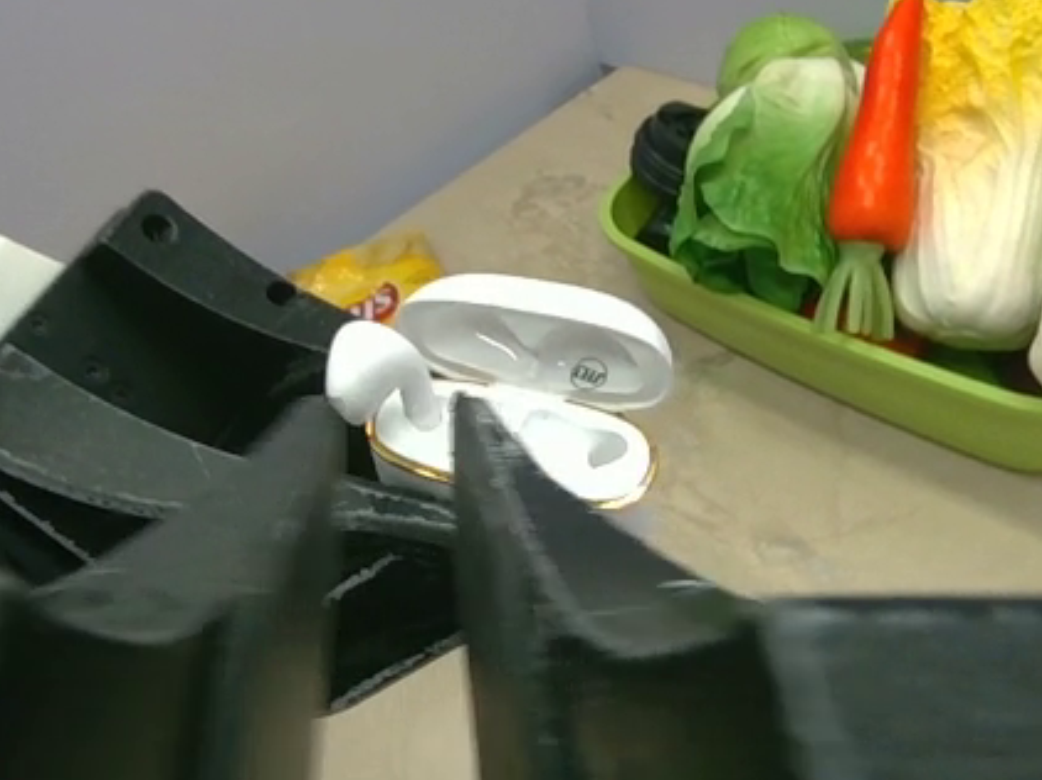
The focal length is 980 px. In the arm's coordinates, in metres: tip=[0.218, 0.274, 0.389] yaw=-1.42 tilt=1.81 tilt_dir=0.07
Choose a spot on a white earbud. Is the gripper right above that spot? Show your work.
White earbud: at (371, 364)
Spot straight below the gripper: below the image
Offset right in the image ≈ -0.005 m
Offset up in the image ≈ 0.020 m
Image right, in the arm's axes = (cos(yaw), sin(yaw)) = (cos(-1.42), sin(-1.42)) = (0.150, -0.989)
Image up, in the arm's axes = (-sin(yaw), cos(yaw)) = (0.989, 0.150)
Move = offset right × image right + offset up × image up = -0.005 × (0.150, -0.989) + 0.020 × (0.989, 0.150) = (0.019, 0.008) m
Goal = tip + move = (0.218, 0.274) + (0.019, 0.008) = (0.237, 0.282) m
Distance to move = √(0.019² + 0.008²) = 0.021 m
Lined up (within 0.02 m)? 0.021 ≥ 0.02, so no
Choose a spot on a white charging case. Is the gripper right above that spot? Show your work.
White charging case: at (559, 356)
Spot straight below the gripper: below the image
Offset right in the image ≈ 0.027 m
Offset up in the image ≈ 0.028 m
Image right, in the arm's axes = (cos(yaw), sin(yaw)) = (cos(-1.42), sin(-1.42)) = (0.150, -0.989)
Image up, in the arm's axes = (-sin(yaw), cos(yaw)) = (0.989, 0.150)
Move = offset right × image right + offset up × image up = 0.027 × (0.150, -0.989) + 0.028 × (0.989, 0.150) = (0.032, -0.023) m
Goal = tip + move = (0.218, 0.274) + (0.032, -0.023) = (0.250, 0.251) m
Distance to move = √(0.032² + (-0.023)²) = 0.039 m
Lined up (within 0.02 m)? 0.039 ≥ 0.02, so no
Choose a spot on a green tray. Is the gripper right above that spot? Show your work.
Green tray: at (986, 420)
Spot straight below the gripper: below the image
Offset right in the image ≈ 0.211 m
Offset up in the image ≈ 0.244 m
Image right, in the arm's axes = (cos(yaw), sin(yaw)) = (cos(-1.42), sin(-1.42)) = (0.150, -0.989)
Image up, in the arm's axes = (-sin(yaw), cos(yaw)) = (0.989, 0.150)
Move = offset right × image right + offset up × image up = 0.211 × (0.150, -0.989) + 0.244 × (0.989, 0.150) = (0.273, -0.172) m
Goal = tip + move = (0.218, 0.274) + (0.273, -0.172) = (0.491, 0.102) m
Distance to move = √(0.273² + (-0.172)²) = 0.323 m
Lined up (within 0.02 m)? 0.323 ≥ 0.02, so no
